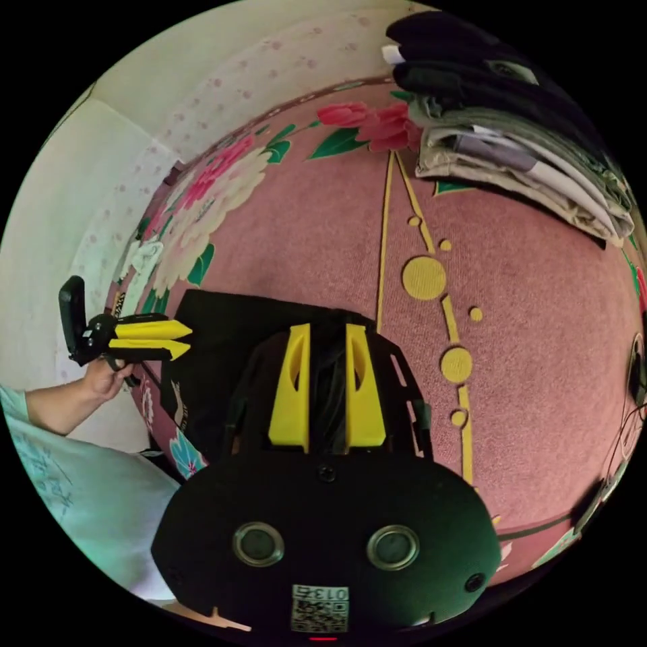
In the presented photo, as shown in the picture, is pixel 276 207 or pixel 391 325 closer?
pixel 391 325

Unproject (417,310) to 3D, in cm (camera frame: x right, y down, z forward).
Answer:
(11.8, -2.3, 22.2)

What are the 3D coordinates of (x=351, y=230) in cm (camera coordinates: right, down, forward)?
(4.5, -16.7, 29.3)

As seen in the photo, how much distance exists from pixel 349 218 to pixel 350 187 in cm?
10.0

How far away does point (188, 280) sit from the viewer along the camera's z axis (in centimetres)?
48.2

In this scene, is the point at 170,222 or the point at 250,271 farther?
the point at 170,222

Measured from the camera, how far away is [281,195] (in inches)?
15.96

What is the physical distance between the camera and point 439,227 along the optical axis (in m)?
0.233

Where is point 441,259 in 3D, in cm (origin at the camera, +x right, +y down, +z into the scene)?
(16.3, -9.5, 22.2)

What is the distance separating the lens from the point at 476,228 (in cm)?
20.7

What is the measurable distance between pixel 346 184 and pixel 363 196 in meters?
0.066

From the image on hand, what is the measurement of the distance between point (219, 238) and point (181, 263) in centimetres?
23.4

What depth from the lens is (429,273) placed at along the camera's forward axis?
226 mm

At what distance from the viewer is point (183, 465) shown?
0.344m

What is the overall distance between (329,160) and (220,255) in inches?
15.06

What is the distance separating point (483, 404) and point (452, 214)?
0.916 feet

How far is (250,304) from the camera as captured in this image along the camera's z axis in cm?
33.1

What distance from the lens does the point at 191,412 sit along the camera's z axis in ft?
1.089

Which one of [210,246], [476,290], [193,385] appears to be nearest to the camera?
[476,290]

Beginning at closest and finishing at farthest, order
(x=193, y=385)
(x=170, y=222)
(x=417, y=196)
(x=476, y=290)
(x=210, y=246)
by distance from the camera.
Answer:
(x=476, y=290), (x=417, y=196), (x=193, y=385), (x=210, y=246), (x=170, y=222)

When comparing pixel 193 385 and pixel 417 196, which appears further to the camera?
pixel 193 385

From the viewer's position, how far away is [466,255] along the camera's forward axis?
0.208 m

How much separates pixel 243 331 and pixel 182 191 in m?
1.769
